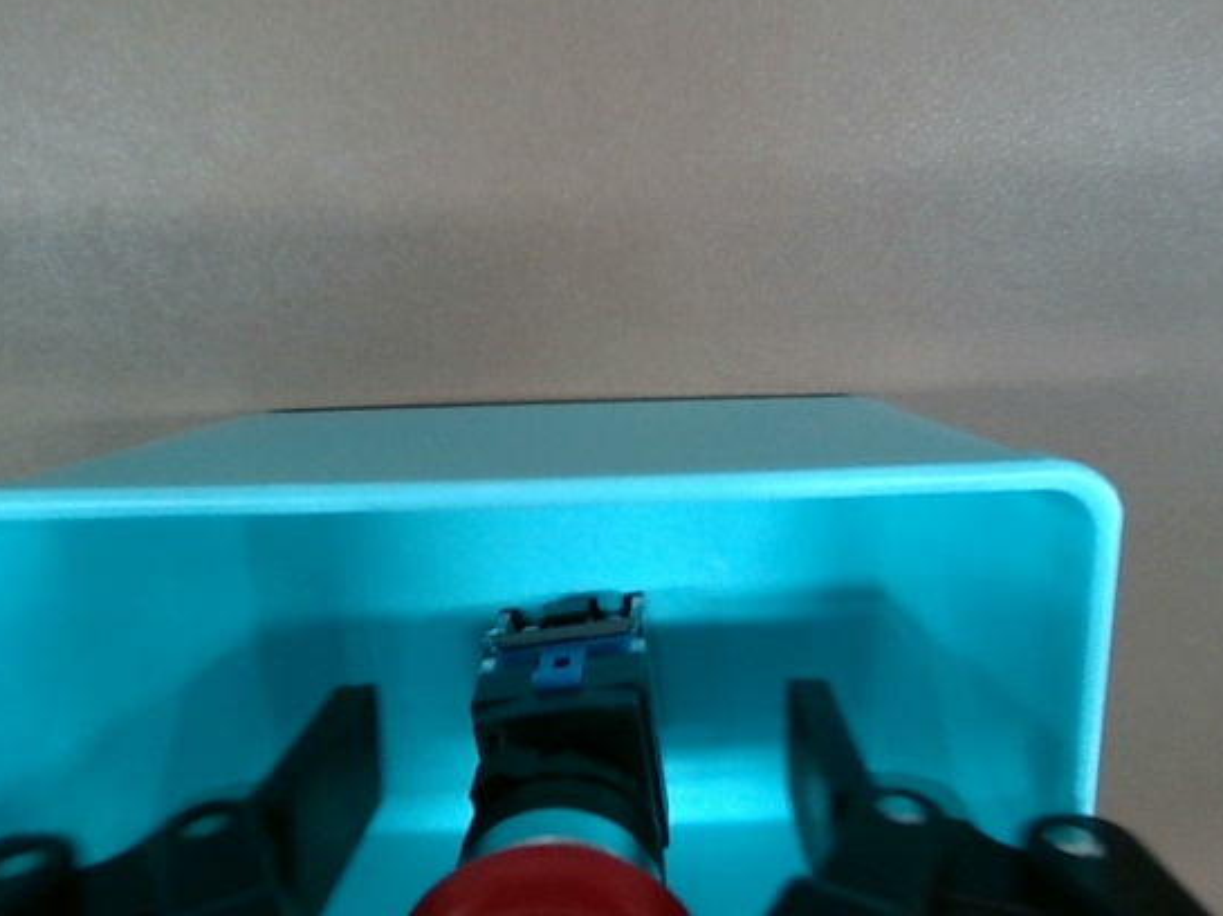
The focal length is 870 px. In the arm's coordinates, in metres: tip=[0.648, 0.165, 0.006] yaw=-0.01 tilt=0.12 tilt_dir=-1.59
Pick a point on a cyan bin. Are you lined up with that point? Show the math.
Cyan bin: pixel (138, 582)
Spot straight below the gripper: (590, 669)
Error right in the image ≈ -0.070 m
Error up in the image ≈ 0.036 m
Image right, in the arm's axes = (cos(yaw), sin(yaw)) = (cos(-0.01), sin(-0.01)) = (1.000, -0.010)
Image up, in the arm's axes = (-sin(yaw), cos(yaw)) = (0.010, 1.000)
Move = error right * image right + error up * image up = -0.070 * (1.000, -0.010) + 0.036 * (0.010, 1.000) = (-0.070, 0.037) m
Goal = tip + move = (0.648, 0.165) + (-0.070, 0.037) = (0.578, 0.202) m
Length of the move = sqrt((-0.070)^2 + 0.037^2) = 0.079 m
Lined up (within 0.02 m)? 0.079 >= 0.02, so no
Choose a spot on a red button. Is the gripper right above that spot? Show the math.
Red button: pixel (562, 739)
Spot straight below the gripper: (590, 669)
Error right in the image ≈ -0.001 m
Error up in the image ≈ 0.014 m (measured parallel to the ground, though from here the point appears below the landing spot)
Image right, in the arm's axes = (cos(yaw), sin(yaw)) = (cos(-0.01), sin(-0.01)) = (1.000, -0.010)
Image up, in the arm's axes = (-sin(yaw), cos(yaw)) = (0.010, 1.000)
Move = error right * image right + error up * image up = -0.001 * (1.000, -0.010) + 0.014 * (0.010, 1.000) = (-0.001, 0.014) m
Goal = tip + move = (0.648, 0.165) + (-0.001, 0.014) = (0.647, 0.179) m
Length of the move = sqrt((-0.001)^2 + 0.014^2) = 0.014 m
Lined up (within 0.02 m)? 0.014 < 0.02, so yes
